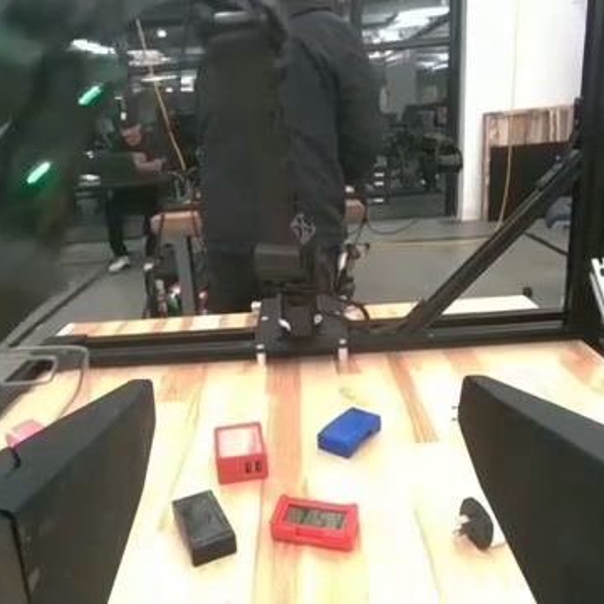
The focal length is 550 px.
tool tip to the blue block seen at (356,425) along axis = 36.7 cm
tool tip to the red block seen at (240,455) along axis = 31.6 cm
measured fingertip distance to the digital display seen at (307,517) = 34.2 cm
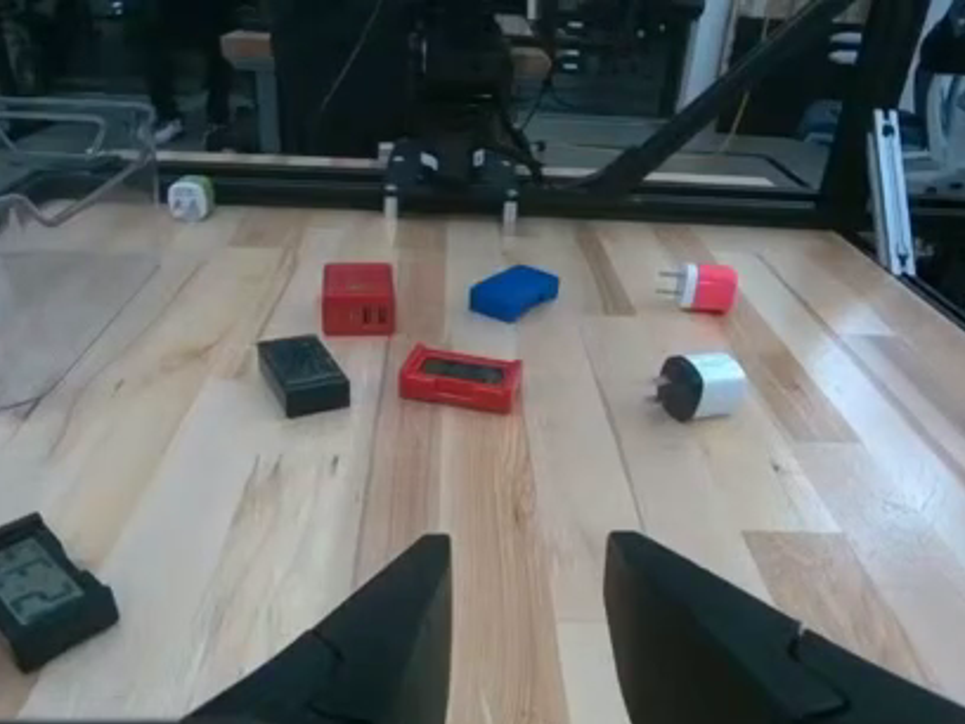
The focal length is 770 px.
tool tip to the digital display seen at (20,569) along axis = 15.1 cm
tool tip to the red block seen at (355,282) along axis = 39.6 cm
measured fingertip distance to the blue block seen at (519,287) = 43.4 cm
